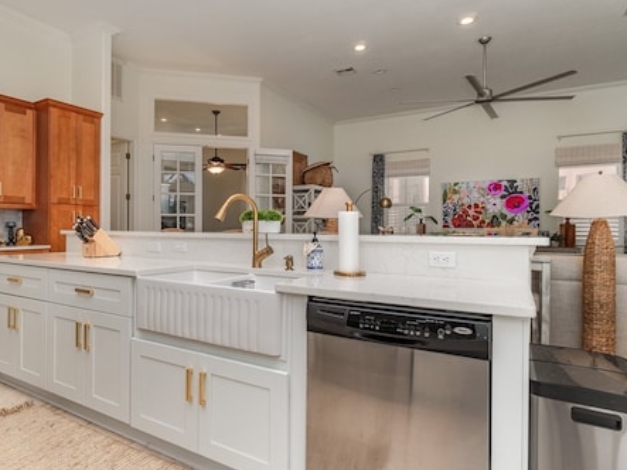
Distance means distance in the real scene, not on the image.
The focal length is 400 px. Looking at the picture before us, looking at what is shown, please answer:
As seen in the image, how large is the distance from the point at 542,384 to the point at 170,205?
5.05 meters

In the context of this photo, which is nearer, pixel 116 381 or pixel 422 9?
pixel 116 381

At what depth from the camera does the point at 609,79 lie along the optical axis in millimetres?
6295

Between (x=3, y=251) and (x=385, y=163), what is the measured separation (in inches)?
249

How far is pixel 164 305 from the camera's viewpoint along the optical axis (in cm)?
181

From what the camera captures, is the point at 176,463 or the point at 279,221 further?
the point at 279,221

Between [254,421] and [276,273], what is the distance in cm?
75

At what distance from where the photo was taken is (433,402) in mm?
1326

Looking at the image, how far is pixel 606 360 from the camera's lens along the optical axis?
1607mm

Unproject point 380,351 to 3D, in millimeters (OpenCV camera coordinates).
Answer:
(214, 391, 1398)

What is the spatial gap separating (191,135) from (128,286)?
13.7ft

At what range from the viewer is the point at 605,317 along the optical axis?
3.16 meters

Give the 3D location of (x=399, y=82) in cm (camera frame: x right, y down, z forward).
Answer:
(125, -228, 615)

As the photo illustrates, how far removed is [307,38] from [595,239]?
3448 mm

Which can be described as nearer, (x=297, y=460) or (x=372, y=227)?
(x=297, y=460)

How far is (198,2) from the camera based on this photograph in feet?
12.3

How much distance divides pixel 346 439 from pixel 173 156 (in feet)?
16.1

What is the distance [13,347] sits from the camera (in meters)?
2.43

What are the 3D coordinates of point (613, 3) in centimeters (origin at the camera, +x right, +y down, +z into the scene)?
(279, -219, 410)

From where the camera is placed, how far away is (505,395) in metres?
1.28

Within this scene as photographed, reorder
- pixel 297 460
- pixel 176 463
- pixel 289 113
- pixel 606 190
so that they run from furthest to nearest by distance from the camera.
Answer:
pixel 289 113
pixel 606 190
pixel 176 463
pixel 297 460

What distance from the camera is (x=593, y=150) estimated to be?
654 centimetres

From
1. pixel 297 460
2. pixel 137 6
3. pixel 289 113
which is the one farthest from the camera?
pixel 289 113
